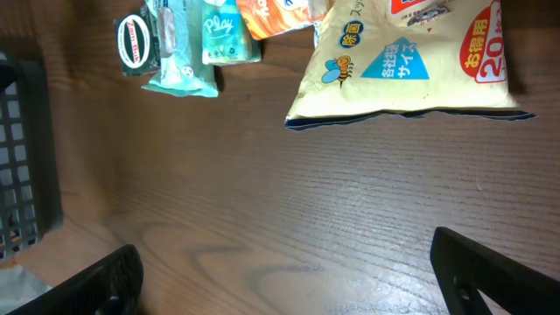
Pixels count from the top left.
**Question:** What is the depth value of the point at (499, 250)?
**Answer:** 7.6 inches

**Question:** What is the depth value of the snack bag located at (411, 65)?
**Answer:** 5.6 inches

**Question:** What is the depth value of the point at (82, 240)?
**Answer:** 20.8 inches

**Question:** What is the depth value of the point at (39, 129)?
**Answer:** 19.2 inches

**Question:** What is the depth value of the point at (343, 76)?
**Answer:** 6.0 inches

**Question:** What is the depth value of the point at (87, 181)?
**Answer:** 18.8 inches

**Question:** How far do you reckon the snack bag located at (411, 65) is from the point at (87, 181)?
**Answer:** 20.6 inches

